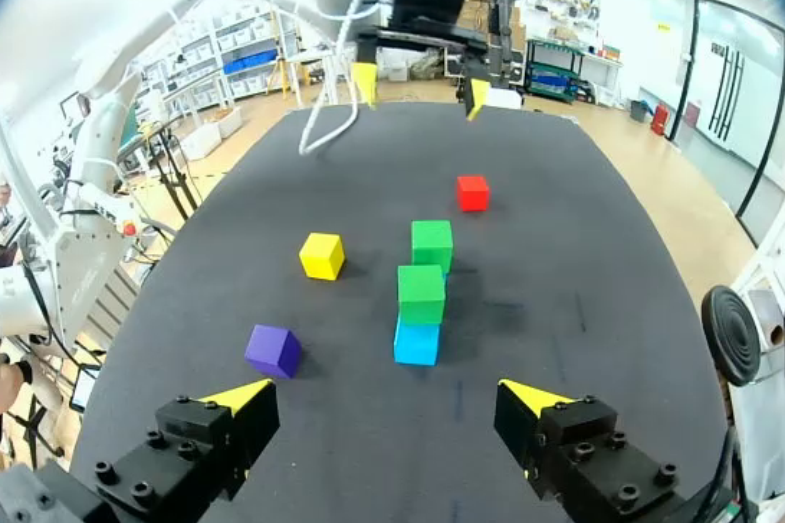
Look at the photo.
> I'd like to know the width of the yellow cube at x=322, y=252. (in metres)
0.042
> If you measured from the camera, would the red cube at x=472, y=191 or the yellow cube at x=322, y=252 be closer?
yellow cube
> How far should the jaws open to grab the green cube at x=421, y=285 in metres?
0.029
